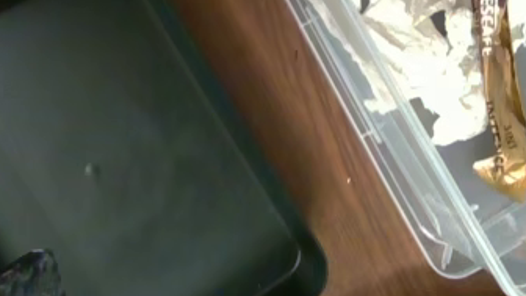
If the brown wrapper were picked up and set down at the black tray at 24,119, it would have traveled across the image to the left.
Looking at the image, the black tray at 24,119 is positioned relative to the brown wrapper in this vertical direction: up.
